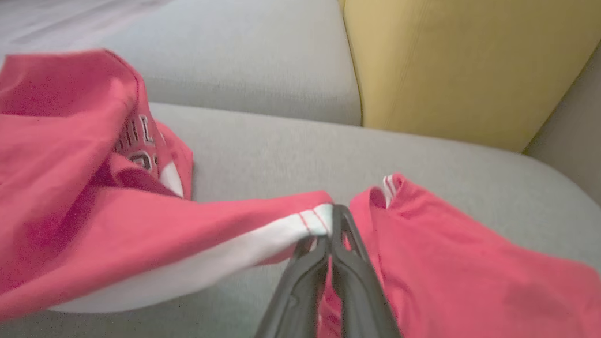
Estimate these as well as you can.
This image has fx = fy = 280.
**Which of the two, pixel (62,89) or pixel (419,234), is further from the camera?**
pixel (62,89)

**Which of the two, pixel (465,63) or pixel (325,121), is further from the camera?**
pixel (325,121)

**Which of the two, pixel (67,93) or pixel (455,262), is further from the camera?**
pixel (67,93)

